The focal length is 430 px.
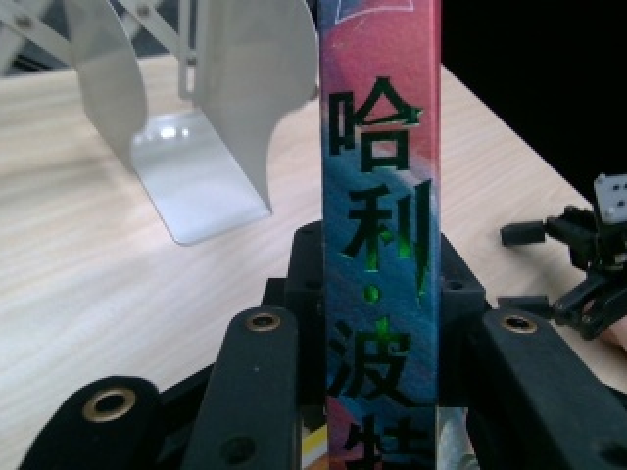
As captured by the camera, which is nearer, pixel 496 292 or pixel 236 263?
pixel 236 263

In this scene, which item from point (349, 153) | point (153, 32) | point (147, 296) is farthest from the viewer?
point (153, 32)

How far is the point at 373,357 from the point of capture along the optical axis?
0.07 m

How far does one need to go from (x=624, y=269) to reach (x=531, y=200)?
6.82 inches

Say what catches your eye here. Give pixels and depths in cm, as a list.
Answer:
- pale wooden table [32,243]: 29.8 cm

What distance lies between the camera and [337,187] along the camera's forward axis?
6.9 centimetres

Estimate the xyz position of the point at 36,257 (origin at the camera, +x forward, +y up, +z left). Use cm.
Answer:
(29.3, -1.5, 18.8)

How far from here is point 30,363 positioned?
25.8 cm

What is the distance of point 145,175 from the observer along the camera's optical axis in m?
0.35

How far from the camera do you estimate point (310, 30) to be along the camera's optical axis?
0.25 m

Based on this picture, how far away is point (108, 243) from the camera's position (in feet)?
1.03

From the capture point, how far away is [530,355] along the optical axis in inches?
2.53

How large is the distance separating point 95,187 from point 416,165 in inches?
12.93

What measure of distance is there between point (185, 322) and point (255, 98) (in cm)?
17.2

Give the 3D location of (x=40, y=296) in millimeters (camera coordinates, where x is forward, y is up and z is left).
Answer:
(280, -40, 177)

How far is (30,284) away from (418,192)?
297 millimetres

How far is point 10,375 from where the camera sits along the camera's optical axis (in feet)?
0.83

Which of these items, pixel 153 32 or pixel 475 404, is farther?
pixel 153 32
